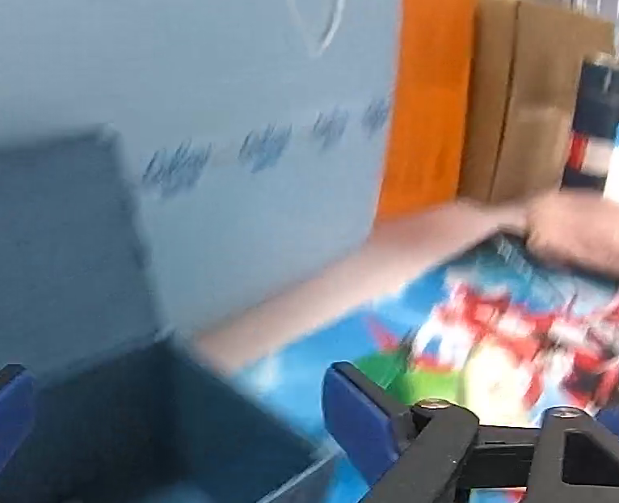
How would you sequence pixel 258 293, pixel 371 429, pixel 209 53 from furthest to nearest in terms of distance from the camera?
1. pixel 258 293
2. pixel 209 53
3. pixel 371 429

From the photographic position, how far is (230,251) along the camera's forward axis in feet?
1.409

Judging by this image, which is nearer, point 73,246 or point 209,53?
point 73,246

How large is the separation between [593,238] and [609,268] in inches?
1.46

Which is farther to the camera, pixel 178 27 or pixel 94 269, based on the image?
pixel 178 27

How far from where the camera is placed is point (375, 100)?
541 mm

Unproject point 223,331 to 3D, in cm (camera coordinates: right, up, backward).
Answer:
(-6.4, -6.1, -44.9)

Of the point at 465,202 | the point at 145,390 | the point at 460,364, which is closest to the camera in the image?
the point at 145,390

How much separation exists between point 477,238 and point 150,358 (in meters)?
0.485

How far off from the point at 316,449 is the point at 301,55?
11.74 inches

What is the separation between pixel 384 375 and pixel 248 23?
23.2 cm

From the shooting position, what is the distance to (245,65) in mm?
376

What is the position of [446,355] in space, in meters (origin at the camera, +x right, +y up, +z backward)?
(0.107, -0.079, -0.454)

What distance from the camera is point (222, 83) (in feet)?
1.196

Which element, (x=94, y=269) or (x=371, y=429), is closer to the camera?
(x=371, y=429)

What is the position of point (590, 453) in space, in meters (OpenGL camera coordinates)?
(0.048, -0.033, -0.090)

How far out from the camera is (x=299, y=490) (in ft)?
0.681

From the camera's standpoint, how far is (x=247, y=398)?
245 millimetres

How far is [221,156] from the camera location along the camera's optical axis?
0.385m

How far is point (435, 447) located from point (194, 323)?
13.86 inches

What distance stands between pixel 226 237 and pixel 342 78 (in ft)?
0.549

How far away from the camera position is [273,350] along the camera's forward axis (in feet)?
1.424

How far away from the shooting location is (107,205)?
10.16 inches
